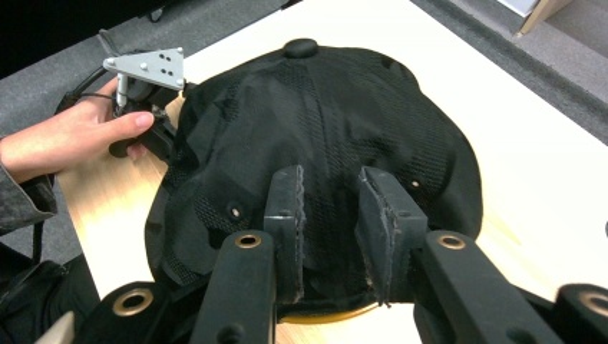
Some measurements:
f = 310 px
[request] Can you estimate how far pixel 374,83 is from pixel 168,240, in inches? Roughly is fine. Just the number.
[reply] 5
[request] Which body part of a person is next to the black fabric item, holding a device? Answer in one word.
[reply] Hand
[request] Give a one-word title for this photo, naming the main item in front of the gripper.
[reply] Cap
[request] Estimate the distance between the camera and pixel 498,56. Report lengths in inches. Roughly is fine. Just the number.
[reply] 50
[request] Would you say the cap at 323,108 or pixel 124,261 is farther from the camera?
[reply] pixel 124,261
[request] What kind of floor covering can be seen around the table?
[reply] Grey carpet
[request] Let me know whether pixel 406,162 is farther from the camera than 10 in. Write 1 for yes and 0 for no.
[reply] 0
